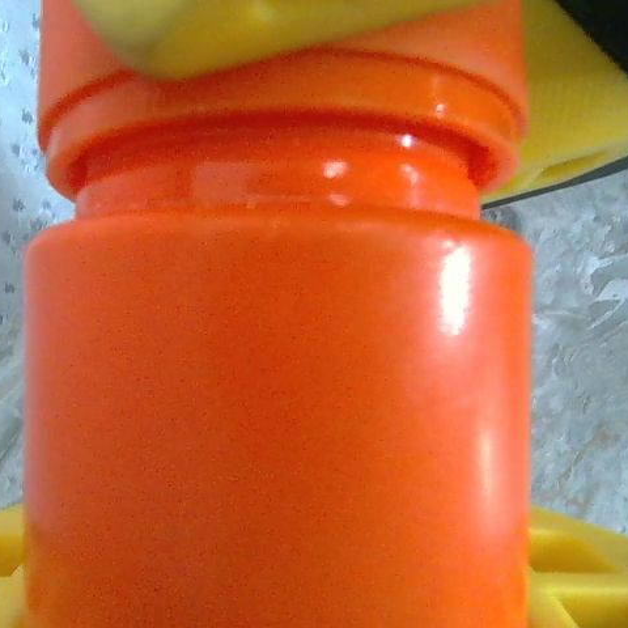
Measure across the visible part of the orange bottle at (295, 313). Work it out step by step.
Physical size ≈ 5.3 cm
Endpoints: (26, 313), (529, 313)
Size in pixels = 529 − 26 = 503 px
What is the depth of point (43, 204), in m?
0.546
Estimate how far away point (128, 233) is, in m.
0.047
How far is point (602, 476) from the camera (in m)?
0.304
